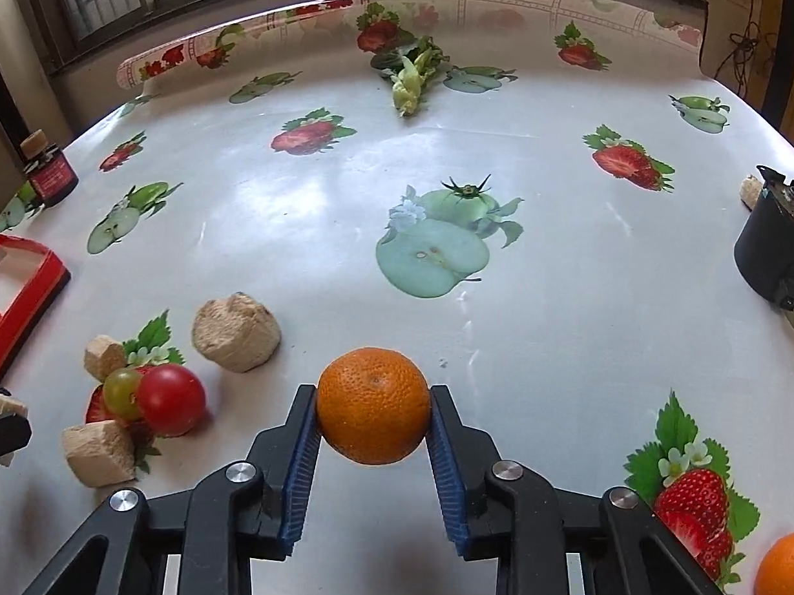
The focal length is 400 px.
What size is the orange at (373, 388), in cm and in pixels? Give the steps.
True span ≈ 3.3 cm
Endpoints: (373, 347), (373, 465)
Apparent span = 465 - 347 = 118 px
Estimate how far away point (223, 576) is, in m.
0.046
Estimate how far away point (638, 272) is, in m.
0.181
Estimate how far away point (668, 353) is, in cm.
14.9
